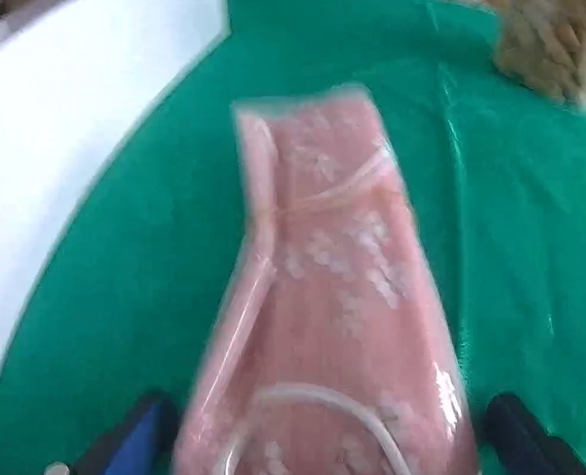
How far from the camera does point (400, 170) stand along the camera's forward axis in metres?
0.174

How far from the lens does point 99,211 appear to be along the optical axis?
0.574 feet

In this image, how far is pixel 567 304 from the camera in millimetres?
119

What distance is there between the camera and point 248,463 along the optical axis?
7.7cm

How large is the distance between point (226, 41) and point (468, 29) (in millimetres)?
260

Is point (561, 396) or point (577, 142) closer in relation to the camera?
point (561, 396)

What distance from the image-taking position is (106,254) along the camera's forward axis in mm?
155

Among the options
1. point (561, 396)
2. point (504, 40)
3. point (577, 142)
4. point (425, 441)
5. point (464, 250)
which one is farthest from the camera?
point (504, 40)

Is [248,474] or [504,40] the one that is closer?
[248,474]

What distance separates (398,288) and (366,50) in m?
0.249

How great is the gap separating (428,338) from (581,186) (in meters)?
0.159

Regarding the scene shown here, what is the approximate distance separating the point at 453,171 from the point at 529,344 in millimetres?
96

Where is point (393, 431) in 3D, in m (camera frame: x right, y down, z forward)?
(0.024, 0.047, 0.078)

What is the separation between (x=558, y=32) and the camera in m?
0.184

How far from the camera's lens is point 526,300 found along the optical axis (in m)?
0.122

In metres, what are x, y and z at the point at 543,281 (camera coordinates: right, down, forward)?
(0.104, 0.015, 0.127)

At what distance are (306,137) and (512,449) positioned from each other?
0.440ft

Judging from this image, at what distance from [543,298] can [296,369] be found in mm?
106

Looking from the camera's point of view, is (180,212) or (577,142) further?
(577,142)

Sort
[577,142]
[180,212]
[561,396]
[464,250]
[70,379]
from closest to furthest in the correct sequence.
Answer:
[561,396]
[70,379]
[464,250]
[180,212]
[577,142]

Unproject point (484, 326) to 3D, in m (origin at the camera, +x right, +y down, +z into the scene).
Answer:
(0.069, 0.031, 0.117)

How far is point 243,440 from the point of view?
81mm

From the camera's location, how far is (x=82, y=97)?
0.166m
